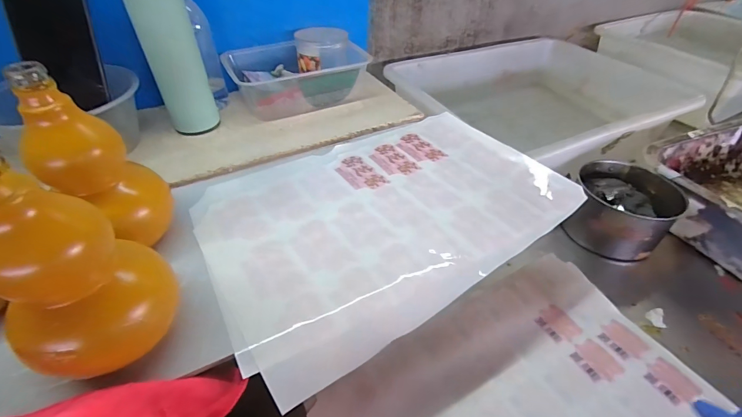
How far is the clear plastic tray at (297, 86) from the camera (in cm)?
57.2
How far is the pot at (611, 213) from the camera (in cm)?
54.0
